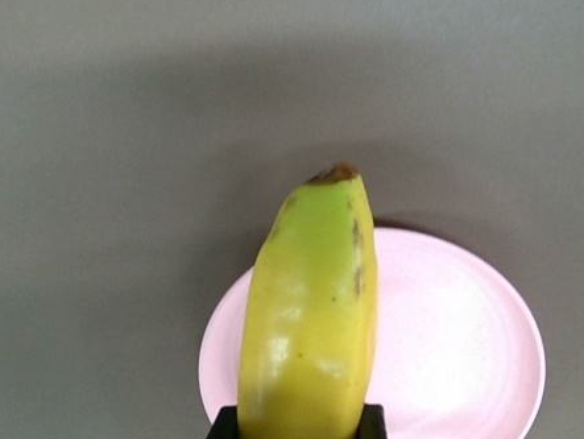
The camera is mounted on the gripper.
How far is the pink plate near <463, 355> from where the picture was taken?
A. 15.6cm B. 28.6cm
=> B. 28.6cm
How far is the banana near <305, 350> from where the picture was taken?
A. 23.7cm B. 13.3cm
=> B. 13.3cm
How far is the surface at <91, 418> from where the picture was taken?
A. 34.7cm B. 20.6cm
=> A. 34.7cm
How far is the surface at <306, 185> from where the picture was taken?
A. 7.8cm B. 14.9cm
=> B. 14.9cm
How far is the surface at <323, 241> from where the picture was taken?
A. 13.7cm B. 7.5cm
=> A. 13.7cm
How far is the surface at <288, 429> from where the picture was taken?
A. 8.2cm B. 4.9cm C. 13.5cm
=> C. 13.5cm
